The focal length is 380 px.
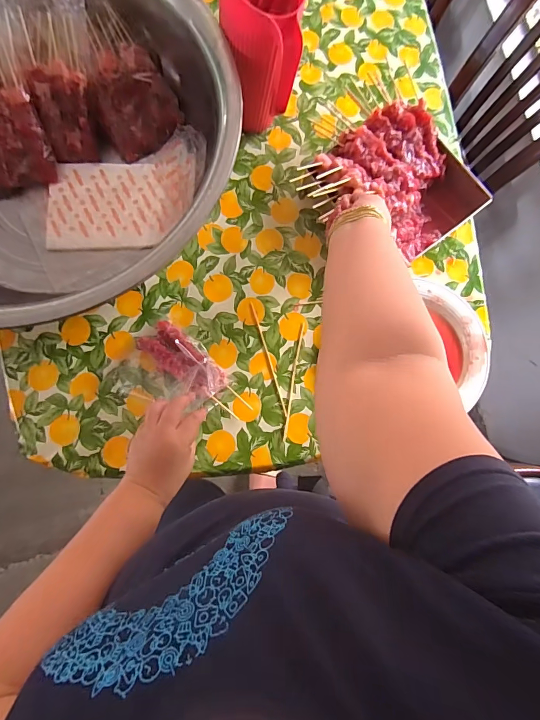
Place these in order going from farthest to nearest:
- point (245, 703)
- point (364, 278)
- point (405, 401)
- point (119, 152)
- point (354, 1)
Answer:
point (354, 1) → point (119, 152) → point (364, 278) → point (405, 401) → point (245, 703)

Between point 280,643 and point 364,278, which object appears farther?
point 364,278

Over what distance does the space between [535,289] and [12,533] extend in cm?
176.8

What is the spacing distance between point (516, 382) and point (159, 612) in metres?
1.225

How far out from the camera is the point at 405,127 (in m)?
0.637

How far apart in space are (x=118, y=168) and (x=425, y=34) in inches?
25.72

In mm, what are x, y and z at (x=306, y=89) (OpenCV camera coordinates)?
(69, -504, 712)

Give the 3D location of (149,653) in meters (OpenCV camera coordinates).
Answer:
(-0.066, 0.161, 0.211)

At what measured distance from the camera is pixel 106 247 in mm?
634

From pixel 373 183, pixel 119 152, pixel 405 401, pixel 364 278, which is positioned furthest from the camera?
pixel 119 152

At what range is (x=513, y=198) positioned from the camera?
1.054 meters

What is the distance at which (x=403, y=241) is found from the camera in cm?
63.0

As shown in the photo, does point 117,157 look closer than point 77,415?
No

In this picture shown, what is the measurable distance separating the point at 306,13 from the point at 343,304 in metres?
0.712

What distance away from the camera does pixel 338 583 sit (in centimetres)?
19.8

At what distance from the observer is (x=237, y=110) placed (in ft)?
1.718

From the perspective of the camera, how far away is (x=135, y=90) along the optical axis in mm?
621

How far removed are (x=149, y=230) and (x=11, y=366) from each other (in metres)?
0.308

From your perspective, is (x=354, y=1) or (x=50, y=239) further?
(x=354, y=1)

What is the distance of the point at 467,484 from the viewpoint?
0.206 metres

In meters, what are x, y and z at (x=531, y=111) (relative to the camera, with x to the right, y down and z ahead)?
(0.625, -0.593, 0.915)

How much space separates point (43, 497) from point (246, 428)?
43.41 inches

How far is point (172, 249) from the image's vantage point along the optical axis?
1.646 ft
